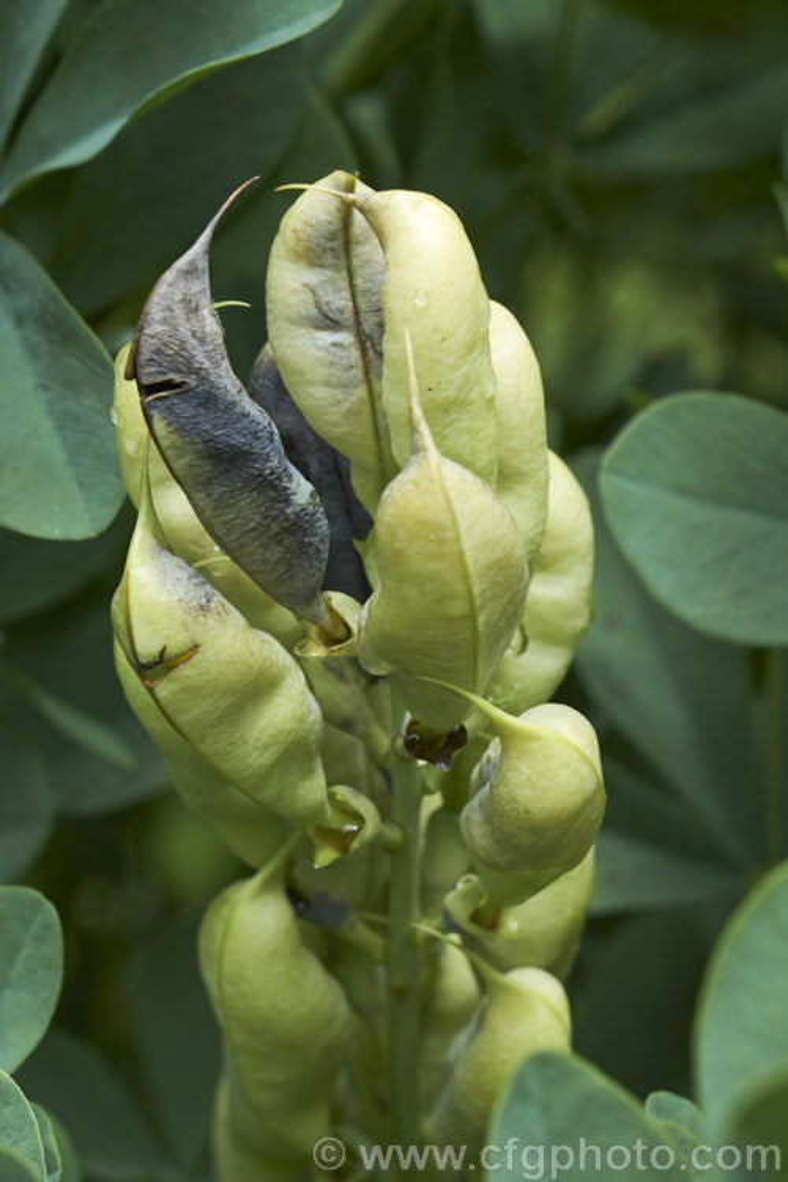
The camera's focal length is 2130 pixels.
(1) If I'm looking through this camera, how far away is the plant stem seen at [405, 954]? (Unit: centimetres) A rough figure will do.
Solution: 22
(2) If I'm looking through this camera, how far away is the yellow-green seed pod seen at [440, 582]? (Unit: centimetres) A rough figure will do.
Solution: 18
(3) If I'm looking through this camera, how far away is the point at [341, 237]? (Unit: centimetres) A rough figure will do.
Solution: 19
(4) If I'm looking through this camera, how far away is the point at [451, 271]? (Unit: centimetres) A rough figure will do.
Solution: 19
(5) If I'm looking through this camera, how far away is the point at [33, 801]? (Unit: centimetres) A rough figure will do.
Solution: 29
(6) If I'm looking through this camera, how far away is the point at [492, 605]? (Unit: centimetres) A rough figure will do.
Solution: 19
